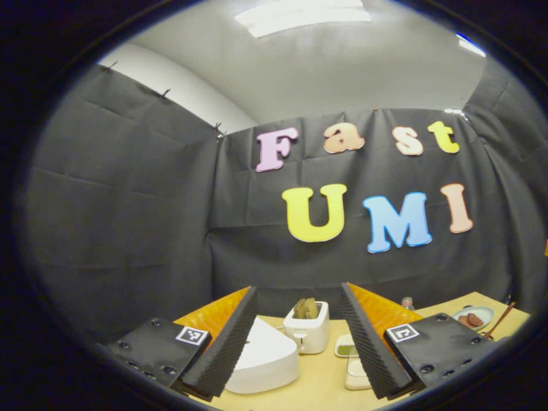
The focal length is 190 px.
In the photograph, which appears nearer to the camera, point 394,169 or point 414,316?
point 414,316

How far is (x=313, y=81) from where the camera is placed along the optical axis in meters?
1.78

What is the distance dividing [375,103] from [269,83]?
4.932 feet

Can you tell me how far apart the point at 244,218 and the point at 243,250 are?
0.19 m

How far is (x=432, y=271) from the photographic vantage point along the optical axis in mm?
498

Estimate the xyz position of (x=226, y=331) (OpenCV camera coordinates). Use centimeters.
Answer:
(-3.0, 7.9, 7.7)

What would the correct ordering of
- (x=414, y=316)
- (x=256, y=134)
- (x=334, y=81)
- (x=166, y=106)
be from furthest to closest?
(x=334, y=81) → (x=256, y=134) → (x=166, y=106) → (x=414, y=316)

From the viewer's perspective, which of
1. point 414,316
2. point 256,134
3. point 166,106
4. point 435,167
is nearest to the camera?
point 414,316

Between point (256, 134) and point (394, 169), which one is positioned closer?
point (394, 169)

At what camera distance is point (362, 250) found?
664 mm

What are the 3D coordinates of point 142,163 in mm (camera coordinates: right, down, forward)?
(-589, -209, 639)

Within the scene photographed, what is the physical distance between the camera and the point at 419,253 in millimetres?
557

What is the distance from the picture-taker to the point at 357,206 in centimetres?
72.5

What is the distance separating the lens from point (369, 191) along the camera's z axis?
2.366 ft

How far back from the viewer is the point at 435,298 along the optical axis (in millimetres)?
447

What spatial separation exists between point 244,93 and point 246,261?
2.47 meters

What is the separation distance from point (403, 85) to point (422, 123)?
159.5 cm

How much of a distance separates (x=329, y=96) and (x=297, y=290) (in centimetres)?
257.7

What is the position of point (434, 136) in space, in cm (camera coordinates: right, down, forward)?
(85.7, -44.2, 63.4)

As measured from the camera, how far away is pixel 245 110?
8.180ft

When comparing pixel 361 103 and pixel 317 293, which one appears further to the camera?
pixel 361 103

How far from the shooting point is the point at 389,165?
712 millimetres

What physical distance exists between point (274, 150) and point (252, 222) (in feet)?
1.56
